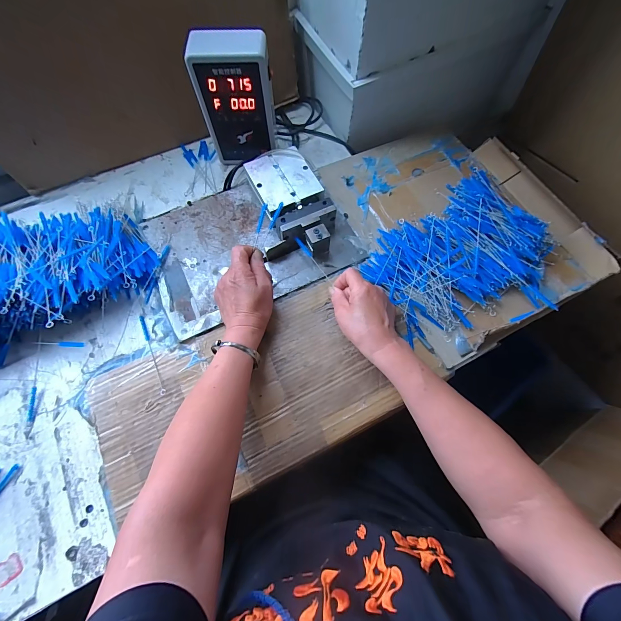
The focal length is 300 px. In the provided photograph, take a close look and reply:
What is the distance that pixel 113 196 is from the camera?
1.705 ft

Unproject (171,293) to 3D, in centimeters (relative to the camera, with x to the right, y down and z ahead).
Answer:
(-21.1, -2.6, 45.3)

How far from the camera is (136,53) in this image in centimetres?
46.4

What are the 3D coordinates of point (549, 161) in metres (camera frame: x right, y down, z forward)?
(0.516, -0.322, 0.647)

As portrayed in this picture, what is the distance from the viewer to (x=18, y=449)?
1.256 ft

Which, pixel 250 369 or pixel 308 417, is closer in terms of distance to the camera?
pixel 250 369

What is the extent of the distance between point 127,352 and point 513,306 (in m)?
0.58

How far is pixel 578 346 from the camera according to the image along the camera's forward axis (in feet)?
2.48

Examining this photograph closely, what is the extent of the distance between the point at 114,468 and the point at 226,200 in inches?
16.70

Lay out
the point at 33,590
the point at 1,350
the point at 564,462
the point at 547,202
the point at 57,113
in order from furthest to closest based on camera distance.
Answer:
the point at 564,462, the point at 547,202, the point at 57,113, the point at 1,350, the point at 33,590

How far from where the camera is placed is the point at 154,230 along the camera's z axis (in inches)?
19.44

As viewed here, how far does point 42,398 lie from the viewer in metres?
0.41

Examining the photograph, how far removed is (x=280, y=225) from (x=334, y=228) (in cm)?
9.7

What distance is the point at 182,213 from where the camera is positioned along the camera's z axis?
1.668ft

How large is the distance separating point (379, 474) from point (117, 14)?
0.77 metres

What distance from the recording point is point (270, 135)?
505 mm

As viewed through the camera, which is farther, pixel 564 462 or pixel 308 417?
pixel 564 462

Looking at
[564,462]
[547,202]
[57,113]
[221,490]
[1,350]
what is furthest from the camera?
[564,462]

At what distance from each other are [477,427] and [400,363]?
0.10 m

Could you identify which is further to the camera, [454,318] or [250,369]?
[454,318]

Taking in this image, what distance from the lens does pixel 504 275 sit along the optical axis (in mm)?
447

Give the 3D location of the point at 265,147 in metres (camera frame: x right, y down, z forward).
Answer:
(-0.078, -0.284, 0.522)

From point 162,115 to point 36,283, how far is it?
36.0 cm
